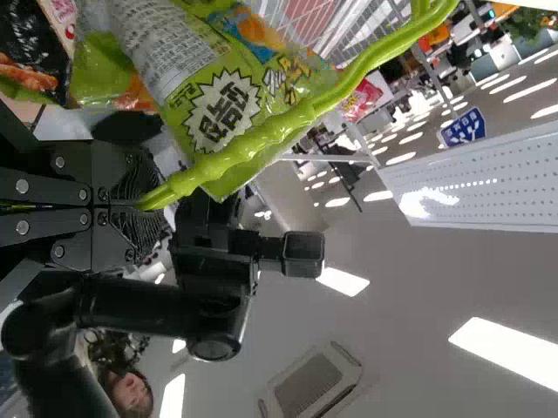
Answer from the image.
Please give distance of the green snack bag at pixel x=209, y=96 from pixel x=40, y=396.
approximately 475 mm

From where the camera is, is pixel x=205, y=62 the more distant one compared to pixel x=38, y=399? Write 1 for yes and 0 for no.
0

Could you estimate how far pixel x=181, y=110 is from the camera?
approximately 190 mm

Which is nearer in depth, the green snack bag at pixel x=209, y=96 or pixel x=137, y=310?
the green snack bag at pixel x=209, y=96

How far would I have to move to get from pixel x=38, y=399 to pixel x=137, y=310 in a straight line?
approximately 186 mm

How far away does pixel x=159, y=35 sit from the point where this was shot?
approximately 209 mm

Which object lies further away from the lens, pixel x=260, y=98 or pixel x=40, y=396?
pixel x=40, y=396

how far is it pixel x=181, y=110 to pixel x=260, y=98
approximately 45 mm

